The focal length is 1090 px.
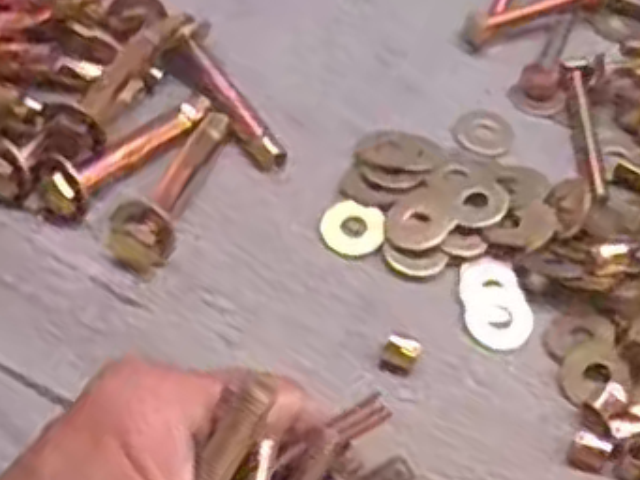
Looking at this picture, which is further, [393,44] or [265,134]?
[393,44]

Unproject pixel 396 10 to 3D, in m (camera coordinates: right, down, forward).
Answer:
(0.030, -0.089, 0.428)

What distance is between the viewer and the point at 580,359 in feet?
1.071

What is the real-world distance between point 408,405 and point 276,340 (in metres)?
0.044

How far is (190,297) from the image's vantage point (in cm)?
32.6

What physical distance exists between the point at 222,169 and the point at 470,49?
0.386 feet

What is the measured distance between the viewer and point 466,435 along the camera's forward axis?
1.003 ft

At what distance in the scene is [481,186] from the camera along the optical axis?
358 millimetres

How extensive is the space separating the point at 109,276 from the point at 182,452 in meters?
0.117

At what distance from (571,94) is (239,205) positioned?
0.132m

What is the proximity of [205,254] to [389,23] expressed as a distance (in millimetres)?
137

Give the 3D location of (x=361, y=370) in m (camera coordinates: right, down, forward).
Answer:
(0.012, 0.039, 0.320)

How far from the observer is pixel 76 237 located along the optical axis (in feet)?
1.094

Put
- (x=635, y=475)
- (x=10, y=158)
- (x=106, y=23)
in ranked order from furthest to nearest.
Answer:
1. (x=106, y=23)
2. (x=10, y=158)
3. (x=635, y=475)

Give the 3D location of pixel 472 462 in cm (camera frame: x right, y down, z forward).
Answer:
(4.2, 6.2, 29.8)

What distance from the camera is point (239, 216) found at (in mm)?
349

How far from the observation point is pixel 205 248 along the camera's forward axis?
339 millimetres

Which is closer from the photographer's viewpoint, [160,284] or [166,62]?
[160,284]

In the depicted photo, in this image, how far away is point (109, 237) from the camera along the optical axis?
13.10 inches

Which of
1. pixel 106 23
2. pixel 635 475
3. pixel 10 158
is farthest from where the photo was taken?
pixel 106 23

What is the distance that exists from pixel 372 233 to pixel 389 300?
2.5 cm

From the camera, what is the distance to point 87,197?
33.7cm

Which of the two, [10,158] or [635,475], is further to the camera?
[10,158]
